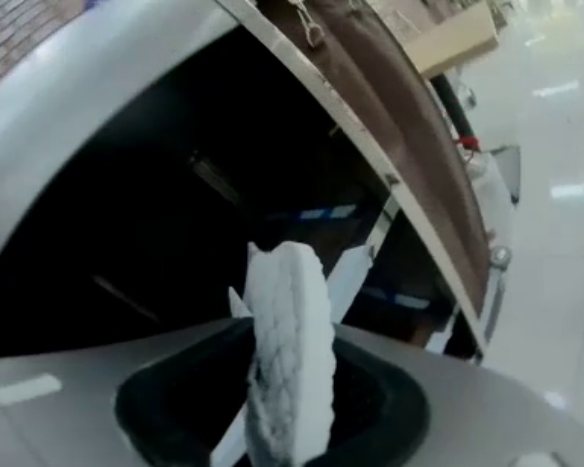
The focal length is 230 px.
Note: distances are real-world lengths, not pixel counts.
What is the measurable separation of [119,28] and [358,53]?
262mm

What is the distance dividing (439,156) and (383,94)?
0.169m

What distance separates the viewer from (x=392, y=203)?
0.255 meters

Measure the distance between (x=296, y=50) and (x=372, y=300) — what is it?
1.747 ft

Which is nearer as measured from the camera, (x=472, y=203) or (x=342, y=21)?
(x=342, y=21)

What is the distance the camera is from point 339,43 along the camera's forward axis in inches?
8.41

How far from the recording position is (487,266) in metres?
0.561

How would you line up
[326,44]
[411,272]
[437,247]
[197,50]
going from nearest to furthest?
1. [197,50]
2. [326,44]
3. [437,247]
4. [411,272]

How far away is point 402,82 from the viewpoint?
0.941 ft

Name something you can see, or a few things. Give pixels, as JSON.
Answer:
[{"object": "white slipper", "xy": [292, 344]}]

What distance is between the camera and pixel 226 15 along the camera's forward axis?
12.9 centimetres

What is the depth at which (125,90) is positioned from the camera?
10.2cm

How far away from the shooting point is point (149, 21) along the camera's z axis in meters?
0.102

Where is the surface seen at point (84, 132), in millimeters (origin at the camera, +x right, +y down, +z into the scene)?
(-116, -54, 93)

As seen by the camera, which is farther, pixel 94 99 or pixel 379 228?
pixel 379 228

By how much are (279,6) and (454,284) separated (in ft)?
1.404

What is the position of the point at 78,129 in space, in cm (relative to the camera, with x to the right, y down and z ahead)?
(-12.0, -5.5, 9.1)

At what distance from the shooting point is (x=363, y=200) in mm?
288
